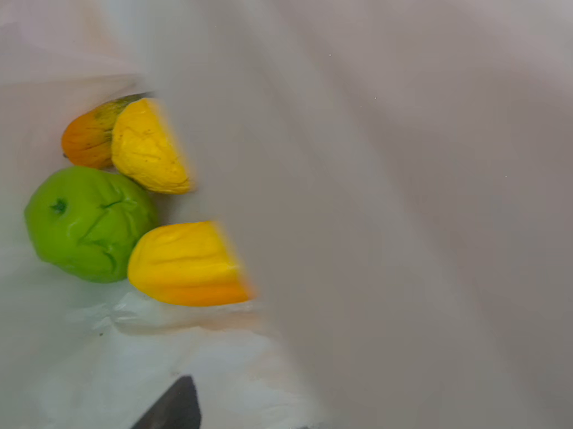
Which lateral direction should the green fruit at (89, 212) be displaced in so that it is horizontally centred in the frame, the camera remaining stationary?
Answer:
Right.
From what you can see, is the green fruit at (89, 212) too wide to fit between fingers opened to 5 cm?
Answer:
Yes.
